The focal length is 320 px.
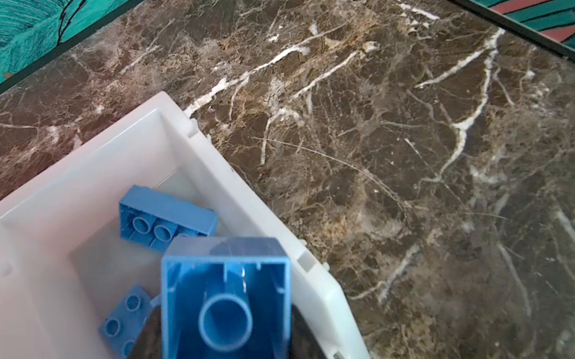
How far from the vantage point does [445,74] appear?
31.6cm

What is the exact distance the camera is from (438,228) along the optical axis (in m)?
0.259

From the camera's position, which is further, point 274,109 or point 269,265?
point 274,109

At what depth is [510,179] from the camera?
0.281 meters

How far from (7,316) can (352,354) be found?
0.163 m

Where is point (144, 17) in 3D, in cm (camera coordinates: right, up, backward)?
(-15.2, 16.2, -30.8)

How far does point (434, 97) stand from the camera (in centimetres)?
30.4

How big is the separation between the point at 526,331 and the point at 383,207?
0.330ft

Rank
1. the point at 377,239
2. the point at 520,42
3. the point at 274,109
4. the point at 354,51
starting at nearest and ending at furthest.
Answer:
the point at 377,239 < the point at 274,109 < the point at 354,51 < the point at 520,42

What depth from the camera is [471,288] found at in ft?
0.809

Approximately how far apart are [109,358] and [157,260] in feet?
0.196

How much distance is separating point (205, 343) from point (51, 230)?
0.508ft

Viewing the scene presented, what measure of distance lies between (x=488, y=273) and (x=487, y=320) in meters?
0.027

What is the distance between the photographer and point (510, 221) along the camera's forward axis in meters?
0.268

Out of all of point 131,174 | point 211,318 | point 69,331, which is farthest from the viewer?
point 131,174

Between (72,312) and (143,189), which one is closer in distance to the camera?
(72,312)

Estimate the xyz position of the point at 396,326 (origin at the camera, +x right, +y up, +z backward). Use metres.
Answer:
(0.065, -0.084, -0.231)

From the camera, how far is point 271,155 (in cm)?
26.5

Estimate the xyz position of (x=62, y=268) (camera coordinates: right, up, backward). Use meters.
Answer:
(-0.140, -0.053, -0.185)

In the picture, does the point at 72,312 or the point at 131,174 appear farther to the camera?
the point at 131,174

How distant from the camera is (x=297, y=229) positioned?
24.6 centimetres

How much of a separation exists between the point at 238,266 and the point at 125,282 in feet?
0.546

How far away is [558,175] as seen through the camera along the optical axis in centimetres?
28.7
